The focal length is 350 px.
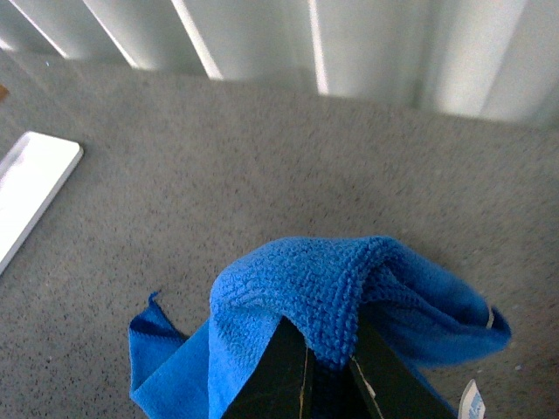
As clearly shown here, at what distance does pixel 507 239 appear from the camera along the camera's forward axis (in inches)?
11.83

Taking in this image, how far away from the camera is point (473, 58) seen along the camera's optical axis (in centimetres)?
31.2

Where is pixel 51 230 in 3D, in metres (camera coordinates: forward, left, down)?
(0.416, 0.275, 0.019)

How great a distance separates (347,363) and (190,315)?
11.18 inches

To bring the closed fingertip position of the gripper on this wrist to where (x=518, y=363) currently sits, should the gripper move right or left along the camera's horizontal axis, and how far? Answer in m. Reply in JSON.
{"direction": "right", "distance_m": 0.171}

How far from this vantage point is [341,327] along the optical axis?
7.6 cm

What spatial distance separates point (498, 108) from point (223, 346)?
36.7cm

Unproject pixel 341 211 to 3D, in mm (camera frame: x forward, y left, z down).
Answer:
(347, -62, -2)

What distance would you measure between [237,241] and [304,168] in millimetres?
108

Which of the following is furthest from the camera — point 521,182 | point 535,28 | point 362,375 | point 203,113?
point 203,113

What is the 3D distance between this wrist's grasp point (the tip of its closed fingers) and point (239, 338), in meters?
0.03

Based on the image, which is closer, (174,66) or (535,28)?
(535,28)

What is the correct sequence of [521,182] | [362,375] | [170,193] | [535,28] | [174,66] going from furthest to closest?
[174,66] → [170,193] → [521,182] → [535,28] → [362,375]

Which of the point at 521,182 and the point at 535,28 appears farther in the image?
the point at 521,182

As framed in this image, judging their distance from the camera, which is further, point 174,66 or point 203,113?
point 174,66

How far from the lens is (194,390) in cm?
28.6

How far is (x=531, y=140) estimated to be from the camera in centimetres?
33.8

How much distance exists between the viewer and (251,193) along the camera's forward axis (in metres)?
0.38

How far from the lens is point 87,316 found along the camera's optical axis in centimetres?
35.2

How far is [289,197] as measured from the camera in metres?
0.37

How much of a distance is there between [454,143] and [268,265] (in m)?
0.33

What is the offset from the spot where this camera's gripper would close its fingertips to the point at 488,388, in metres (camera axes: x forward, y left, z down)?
(0.154, -0.147, 0.107)

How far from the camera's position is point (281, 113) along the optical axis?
16.74 inches

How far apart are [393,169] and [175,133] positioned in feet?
0.90

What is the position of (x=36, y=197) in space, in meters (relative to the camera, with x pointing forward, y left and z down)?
(0.436, 0.308, -0.021)

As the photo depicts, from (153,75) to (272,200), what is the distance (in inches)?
11.88

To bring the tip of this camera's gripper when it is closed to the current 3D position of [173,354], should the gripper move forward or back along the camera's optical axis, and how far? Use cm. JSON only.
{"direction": "forward", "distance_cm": 20.5}
